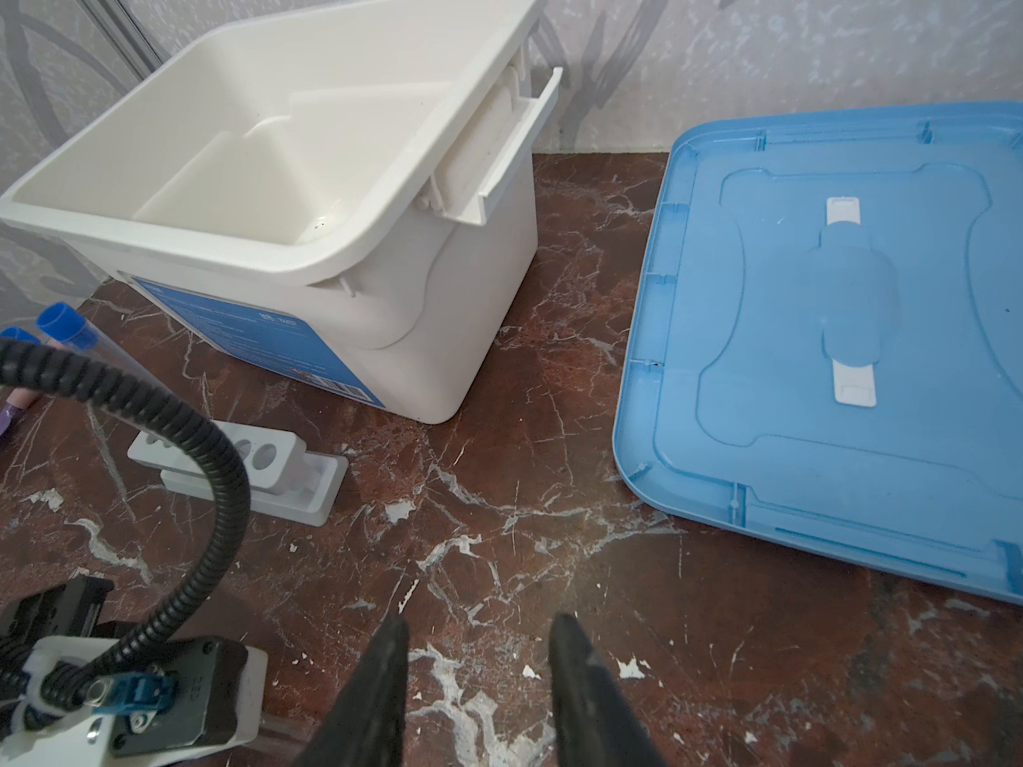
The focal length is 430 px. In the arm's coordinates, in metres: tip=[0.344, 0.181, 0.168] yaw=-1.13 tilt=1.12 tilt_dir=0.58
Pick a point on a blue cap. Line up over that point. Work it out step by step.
Blue cap: pixel (61, 321)
Spot straight below the gripper: (556, 682)
Error right in the image: about -0.196 m
Error up in the image: about 0.130 m
Image right, in the arm's axes = (cos(yaw), sin(yaw)) = (cos(-1.13), sin(-1.13)) = (0.427, -0.904)
Image up, in the arm's axes = (-sin(yaw), cos(yaw)) = (0.904, 0.427)
Move = error right * image right + error up * image up = -0.196 * (0.427, -0.904) + 0.130 * (0.904, 0.427) = (0.034, 0.233) m
Goal = tip + move = (0.344, 0.181) + (0.034, 0.233) = (0.378, 0.414) m
Distance to move = sqrt(0.034^2 + 0.233^2) = 0.235 m
Already lined up (within 0.02 m)? 0.235 >= 0.02, so no
